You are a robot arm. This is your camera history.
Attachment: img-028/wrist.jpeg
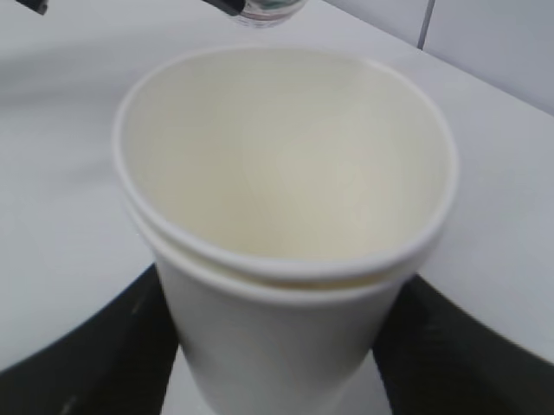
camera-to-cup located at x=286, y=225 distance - 0.141 m.
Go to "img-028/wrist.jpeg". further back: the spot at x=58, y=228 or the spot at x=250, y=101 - The spot at x=58, y=228.
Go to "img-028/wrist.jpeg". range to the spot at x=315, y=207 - 0.134 m.
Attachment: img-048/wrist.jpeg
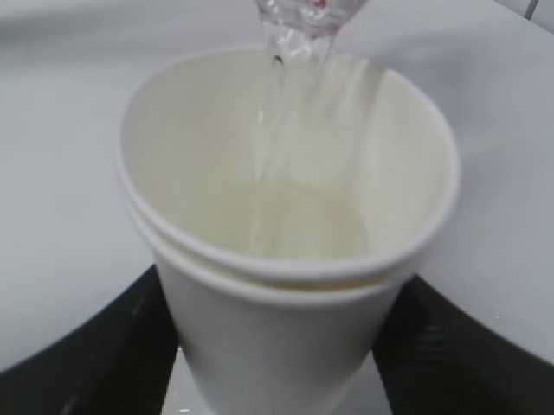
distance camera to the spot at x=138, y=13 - 0.401 m.
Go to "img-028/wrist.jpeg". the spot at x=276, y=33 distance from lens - 0.459 m.
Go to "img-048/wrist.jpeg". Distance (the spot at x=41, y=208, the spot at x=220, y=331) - 0.193 m.
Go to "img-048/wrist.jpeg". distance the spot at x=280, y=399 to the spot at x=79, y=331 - 0.050 m.
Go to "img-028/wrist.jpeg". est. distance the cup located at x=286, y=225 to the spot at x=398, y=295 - 0.053 m.
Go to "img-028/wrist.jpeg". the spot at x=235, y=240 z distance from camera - 0.141 m.
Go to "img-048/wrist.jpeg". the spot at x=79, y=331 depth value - 0.080 m.
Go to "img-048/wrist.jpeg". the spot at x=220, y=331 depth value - 0.084 m.
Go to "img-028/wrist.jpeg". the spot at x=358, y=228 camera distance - 0.124 m.
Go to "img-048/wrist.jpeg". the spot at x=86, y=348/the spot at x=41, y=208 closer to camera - The spot at x=86, y=348.
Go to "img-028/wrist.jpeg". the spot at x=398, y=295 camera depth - 0.096 m.
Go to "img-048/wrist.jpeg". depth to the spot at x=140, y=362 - 0.084 m.
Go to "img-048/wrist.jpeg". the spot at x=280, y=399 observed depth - 0.103 m.
